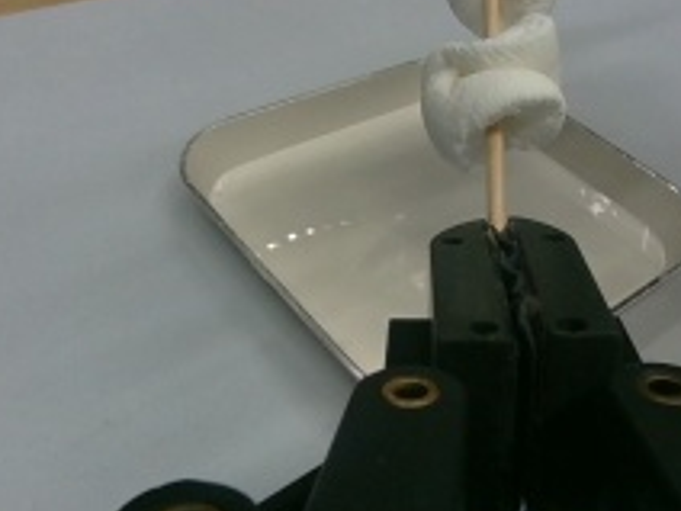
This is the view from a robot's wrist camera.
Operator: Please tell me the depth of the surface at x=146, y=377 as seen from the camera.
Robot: Approx. 8.3 inches.
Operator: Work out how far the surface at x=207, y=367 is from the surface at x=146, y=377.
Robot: Approx. 0.7 inches.
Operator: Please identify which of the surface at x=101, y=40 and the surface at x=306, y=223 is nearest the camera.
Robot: The surface at x=306, y=223.
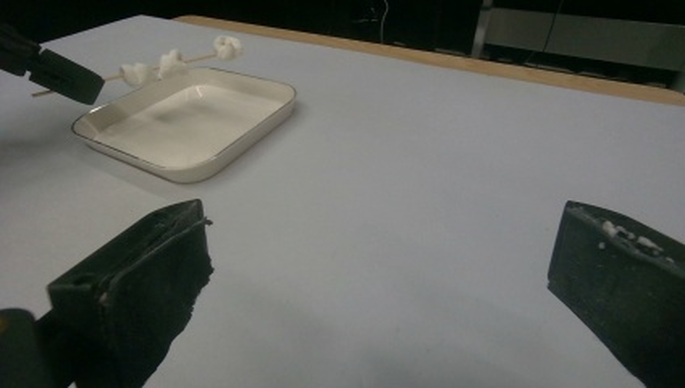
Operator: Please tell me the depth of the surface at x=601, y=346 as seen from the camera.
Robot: Approx. 6.3 inches.
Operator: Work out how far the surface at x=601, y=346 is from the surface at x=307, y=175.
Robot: Approx. 7.7 inches.
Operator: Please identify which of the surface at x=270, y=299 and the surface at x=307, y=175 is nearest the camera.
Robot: The surface at x=270, y=299.
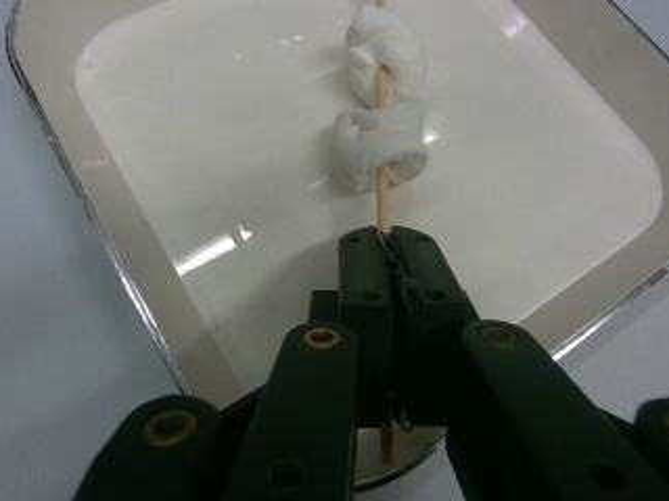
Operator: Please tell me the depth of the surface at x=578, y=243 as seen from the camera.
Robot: Approx. 4.9 inches.
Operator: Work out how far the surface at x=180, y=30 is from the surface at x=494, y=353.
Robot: Approx. 5.1 inches.
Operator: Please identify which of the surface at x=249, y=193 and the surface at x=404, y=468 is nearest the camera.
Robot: The surface at x=404, y=468.
